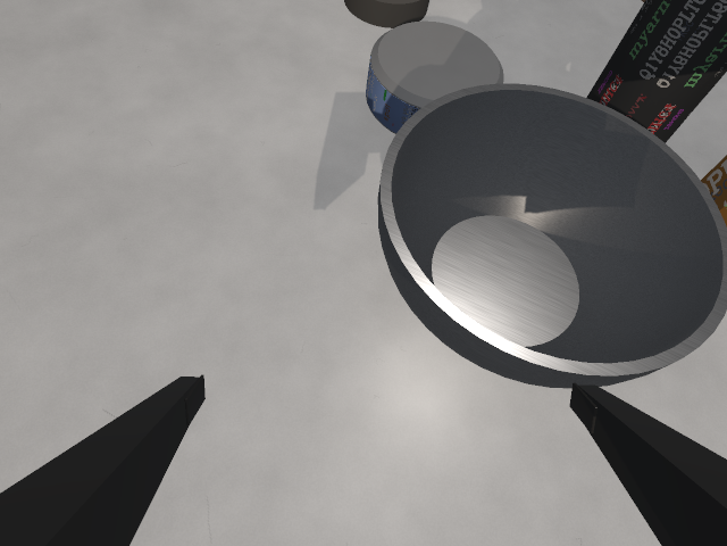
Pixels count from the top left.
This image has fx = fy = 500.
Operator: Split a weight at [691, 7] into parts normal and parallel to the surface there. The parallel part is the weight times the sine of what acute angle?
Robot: 90 deg
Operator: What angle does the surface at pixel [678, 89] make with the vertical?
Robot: 0 deg
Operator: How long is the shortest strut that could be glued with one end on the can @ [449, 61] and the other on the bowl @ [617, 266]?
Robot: 26 mm
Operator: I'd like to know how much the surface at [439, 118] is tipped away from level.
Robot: 86 deg
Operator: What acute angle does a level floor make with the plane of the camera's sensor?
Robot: 31 deg
